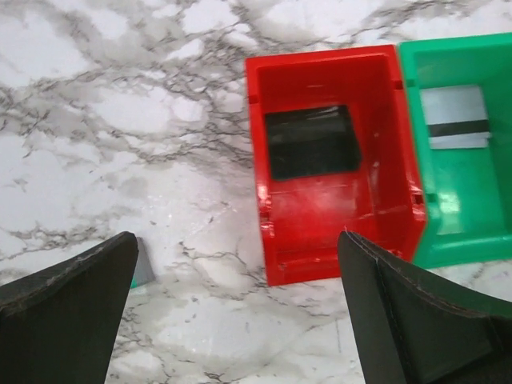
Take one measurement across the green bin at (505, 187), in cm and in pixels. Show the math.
True size ≈ 18.0 cm
Edges: (483, 36), (504, 257)
Size in pixels = √((504 - 483)² + (257 - 36)²) = 222 px
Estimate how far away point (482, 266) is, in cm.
32.0
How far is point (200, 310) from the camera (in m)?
0.317
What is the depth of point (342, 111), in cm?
33.4
